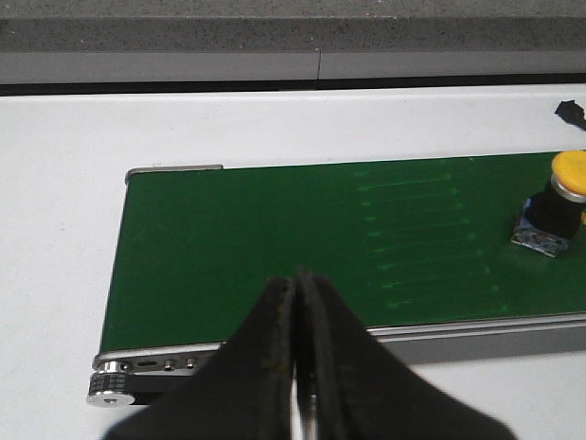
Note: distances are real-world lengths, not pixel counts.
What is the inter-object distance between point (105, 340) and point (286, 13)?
35.9 centimetres

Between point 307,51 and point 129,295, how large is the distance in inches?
13.16

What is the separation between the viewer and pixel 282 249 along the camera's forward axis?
342mm

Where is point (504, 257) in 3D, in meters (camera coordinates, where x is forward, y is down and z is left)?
(0.342, 0.027, -0.154)

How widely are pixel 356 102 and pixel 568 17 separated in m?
0.239

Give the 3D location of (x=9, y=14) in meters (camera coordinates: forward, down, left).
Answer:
(0.459, -0.205, 0.283)

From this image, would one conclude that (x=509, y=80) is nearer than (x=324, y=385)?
No

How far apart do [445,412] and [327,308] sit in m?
0.039

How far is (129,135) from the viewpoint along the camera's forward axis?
1.637 ft

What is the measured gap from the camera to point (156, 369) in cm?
29.6

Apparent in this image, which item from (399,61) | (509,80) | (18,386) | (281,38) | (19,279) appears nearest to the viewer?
(18,386)

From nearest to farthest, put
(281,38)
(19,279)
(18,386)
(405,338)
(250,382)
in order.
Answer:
1. (250,382)
2. (405,338)
3. (18,386)
4. (19,279)
5. (281,38)

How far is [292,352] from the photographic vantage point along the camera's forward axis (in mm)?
92

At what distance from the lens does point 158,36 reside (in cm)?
48.4

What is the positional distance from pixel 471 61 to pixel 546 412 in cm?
38.5

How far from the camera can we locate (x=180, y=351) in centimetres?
29.4

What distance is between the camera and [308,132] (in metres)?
0.512

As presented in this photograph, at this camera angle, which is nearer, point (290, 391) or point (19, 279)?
point (290, 391)

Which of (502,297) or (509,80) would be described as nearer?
(502,297)

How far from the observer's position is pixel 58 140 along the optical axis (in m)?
0.492

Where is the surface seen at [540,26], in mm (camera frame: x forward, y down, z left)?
(498, -209, -268)

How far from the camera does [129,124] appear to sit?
51.0 centimetres
